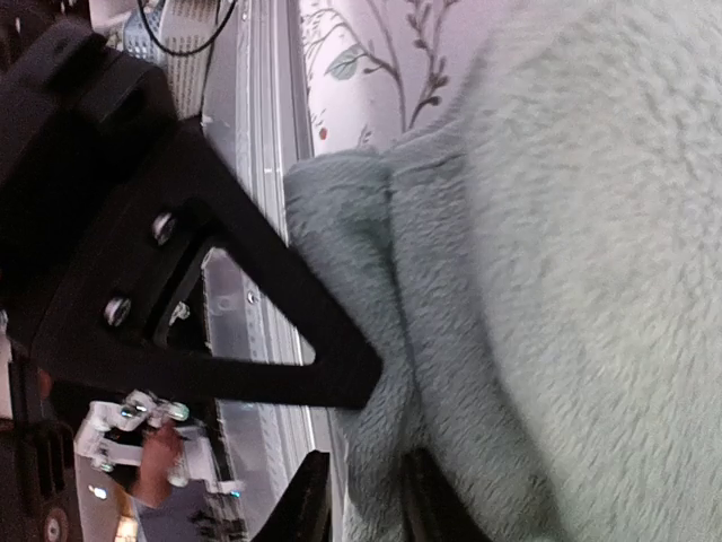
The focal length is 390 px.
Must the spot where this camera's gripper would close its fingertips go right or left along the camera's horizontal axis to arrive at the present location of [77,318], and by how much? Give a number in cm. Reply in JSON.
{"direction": "left", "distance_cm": 6.2}

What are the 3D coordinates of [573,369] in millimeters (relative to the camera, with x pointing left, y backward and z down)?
(-33, -53, 16)

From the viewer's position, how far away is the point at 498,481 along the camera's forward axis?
0.069m

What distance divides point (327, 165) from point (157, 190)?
41 millimetres

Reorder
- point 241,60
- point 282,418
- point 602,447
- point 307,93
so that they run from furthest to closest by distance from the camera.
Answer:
point 241,60, point 282,418, point 307,93, point 602,447

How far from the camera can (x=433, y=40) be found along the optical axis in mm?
92

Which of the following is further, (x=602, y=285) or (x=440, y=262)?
(x=440, y=262)

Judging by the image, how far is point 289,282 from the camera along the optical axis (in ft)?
0.287

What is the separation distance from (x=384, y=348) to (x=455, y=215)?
0.036 metres

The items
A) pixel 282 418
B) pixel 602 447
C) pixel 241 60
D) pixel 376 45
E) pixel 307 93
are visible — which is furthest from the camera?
pixel 241 60

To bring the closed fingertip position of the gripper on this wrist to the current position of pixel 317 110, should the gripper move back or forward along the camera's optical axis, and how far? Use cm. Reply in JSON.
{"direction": "forward", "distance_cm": 7.4}

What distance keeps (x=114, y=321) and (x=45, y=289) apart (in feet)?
0.058

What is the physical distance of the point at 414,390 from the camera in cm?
9.0

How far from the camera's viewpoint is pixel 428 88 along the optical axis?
0.096 metres

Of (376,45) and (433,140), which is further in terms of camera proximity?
(376,45)

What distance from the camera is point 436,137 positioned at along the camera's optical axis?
3.65 inches

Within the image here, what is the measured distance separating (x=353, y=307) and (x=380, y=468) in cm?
4.1

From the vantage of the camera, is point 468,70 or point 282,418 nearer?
point 468,70

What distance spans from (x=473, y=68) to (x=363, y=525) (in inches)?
4.80

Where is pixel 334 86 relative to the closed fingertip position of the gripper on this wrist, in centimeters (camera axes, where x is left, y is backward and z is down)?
(1.3, -5.6, -12.9)

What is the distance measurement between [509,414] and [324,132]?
13.6cm

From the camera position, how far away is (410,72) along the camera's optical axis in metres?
0.103

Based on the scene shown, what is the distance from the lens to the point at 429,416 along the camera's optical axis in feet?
0.275

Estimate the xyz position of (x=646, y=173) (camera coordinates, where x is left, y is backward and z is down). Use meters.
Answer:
(-0.039, -0.041, -0.013)

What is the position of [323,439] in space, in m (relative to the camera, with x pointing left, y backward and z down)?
(0.021, -0.194, 0.093)

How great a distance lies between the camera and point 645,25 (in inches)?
1.59

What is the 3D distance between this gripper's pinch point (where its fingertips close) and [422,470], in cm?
1.9
